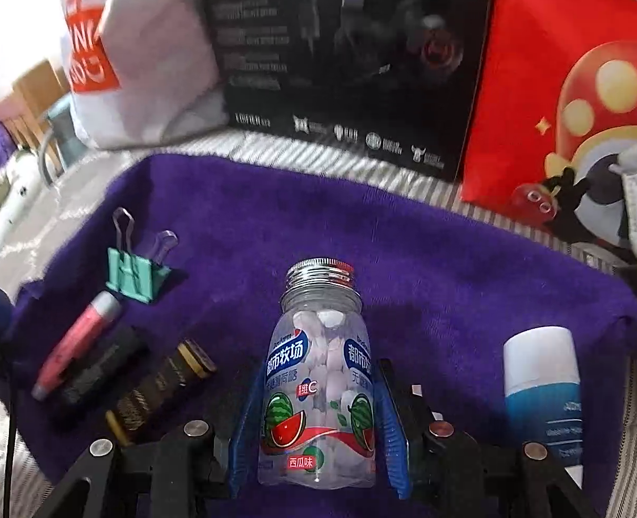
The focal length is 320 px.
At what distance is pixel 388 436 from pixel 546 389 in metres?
0.070

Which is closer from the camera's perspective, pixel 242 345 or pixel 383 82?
pixel 242 345

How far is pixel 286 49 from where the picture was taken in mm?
201

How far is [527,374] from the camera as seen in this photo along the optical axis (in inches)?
4.02

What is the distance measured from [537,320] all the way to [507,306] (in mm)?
19

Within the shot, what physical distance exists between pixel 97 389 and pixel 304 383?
0.129 metres

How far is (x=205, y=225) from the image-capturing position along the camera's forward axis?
20.5 centimetres

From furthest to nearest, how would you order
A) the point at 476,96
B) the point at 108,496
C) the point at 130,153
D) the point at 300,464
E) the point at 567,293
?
the point at 130,153, the point at 476,96, the point at 567,293, the point at 300,464, the point at 108,496

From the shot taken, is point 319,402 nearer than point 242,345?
Yes

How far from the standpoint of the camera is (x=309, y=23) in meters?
0.177

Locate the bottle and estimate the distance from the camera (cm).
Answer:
[317,374], 9.1 cm

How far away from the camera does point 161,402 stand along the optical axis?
0.425ft

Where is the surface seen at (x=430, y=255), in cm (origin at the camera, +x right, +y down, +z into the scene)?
(5.9, -0.3, 16.3)

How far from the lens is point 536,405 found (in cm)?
9.3

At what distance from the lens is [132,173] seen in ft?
0.688

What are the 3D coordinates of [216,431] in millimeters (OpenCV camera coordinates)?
(-27, 45, 74)

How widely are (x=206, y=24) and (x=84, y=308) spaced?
0.791 feet

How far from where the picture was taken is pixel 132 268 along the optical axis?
0.173 meters
